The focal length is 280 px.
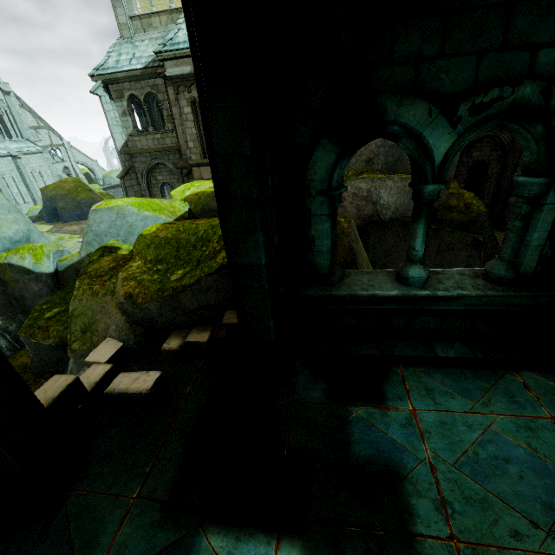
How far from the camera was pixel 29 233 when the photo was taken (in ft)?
22.9

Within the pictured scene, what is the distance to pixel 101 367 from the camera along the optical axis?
3779 mm

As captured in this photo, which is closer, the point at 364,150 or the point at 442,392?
the point at 442,392

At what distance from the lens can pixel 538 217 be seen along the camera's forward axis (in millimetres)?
2861

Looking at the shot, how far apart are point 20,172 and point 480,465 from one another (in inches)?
1758

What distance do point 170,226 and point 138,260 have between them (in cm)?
94

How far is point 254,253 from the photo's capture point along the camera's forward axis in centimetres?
284

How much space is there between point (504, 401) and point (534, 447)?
49 cm

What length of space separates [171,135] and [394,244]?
1331 cm

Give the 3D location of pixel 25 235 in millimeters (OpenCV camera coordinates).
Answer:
(-6131, -1024, 6754)

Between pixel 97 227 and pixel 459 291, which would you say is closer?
pixel 459 291

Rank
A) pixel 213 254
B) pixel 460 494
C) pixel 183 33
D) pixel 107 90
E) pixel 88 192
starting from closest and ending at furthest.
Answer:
1. pixel 460 494
2. pixel 213 254
3. pixel 183 33
4. pixel 107 90
5. pixel 88 192

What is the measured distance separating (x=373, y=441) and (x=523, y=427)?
4.90 feet

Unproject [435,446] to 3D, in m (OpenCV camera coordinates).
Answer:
(1.52, 1.62, 2.66)

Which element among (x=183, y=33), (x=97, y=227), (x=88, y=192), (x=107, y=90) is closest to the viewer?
(x=97, y=227)

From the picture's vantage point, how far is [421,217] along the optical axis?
10.0 feet

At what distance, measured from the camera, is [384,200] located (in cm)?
857

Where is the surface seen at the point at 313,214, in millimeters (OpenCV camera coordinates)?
(410, -717, 3164)

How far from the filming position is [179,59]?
452 inches

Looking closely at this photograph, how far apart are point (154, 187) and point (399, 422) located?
714 inches

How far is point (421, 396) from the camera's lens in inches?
124

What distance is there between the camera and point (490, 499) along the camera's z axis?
2.27 metres
